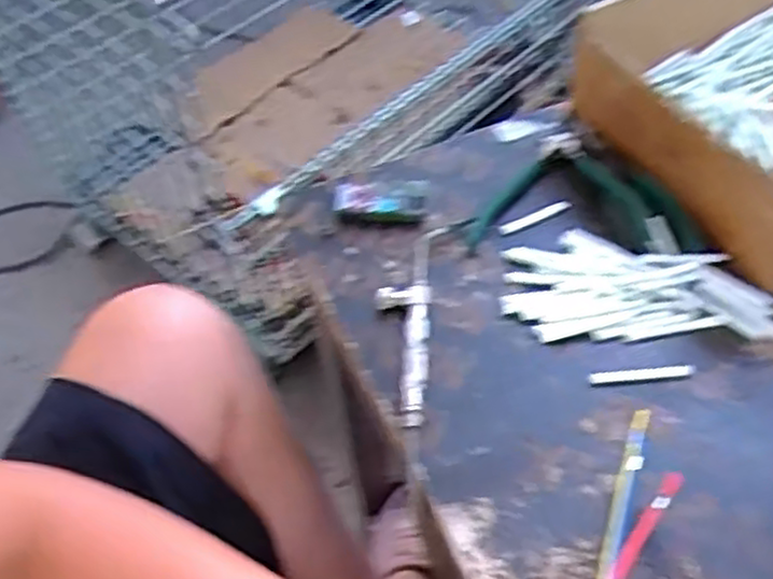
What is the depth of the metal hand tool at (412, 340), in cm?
52.1
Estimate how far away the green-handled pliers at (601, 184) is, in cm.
58.6
